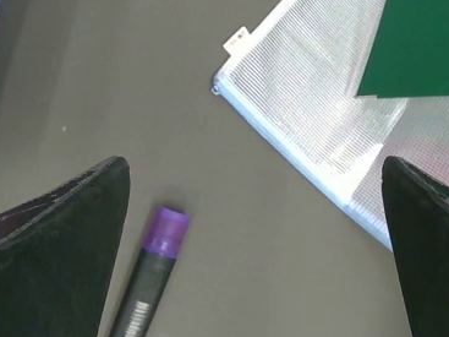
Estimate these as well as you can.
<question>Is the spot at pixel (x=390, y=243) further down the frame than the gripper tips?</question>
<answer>yes</answer>
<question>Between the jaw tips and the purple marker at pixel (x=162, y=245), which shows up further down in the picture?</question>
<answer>the purple marker at pixel (x=162, y=245)</answer>
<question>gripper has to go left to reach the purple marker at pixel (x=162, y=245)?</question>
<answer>yes</answer>
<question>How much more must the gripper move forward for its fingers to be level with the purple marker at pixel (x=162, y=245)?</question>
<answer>roughly 62mm</answer>
